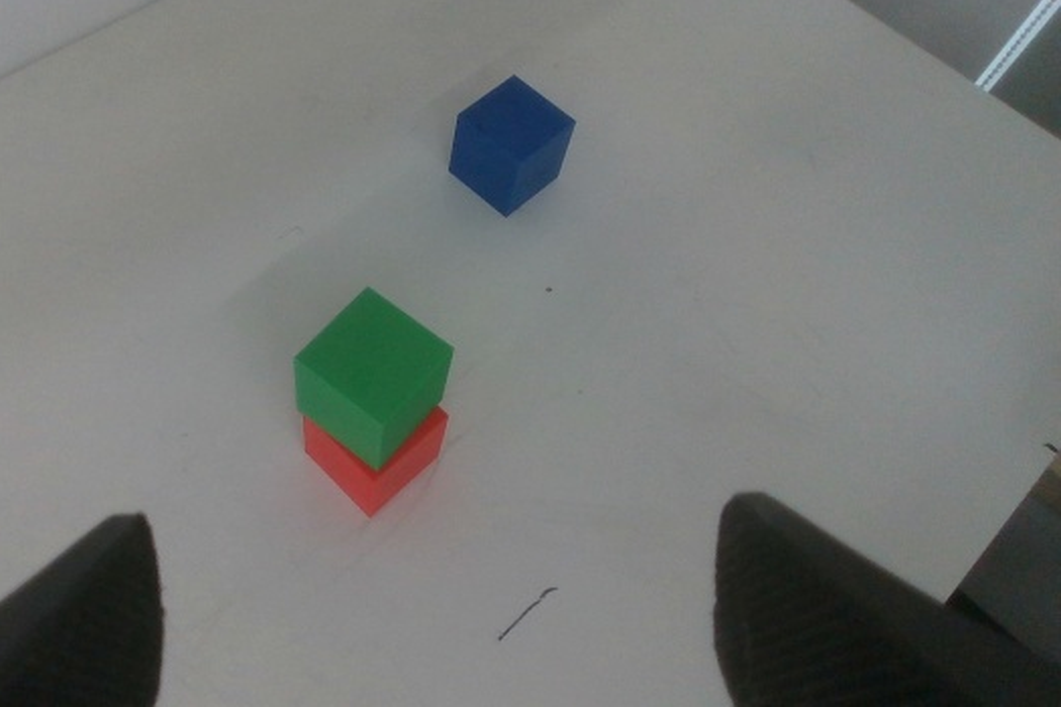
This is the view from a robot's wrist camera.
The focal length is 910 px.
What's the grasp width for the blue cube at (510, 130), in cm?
7.2 cm
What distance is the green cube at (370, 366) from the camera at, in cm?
38.1 cm
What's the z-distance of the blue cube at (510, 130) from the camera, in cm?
55.0 cm
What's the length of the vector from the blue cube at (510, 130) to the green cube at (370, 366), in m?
0.231 m
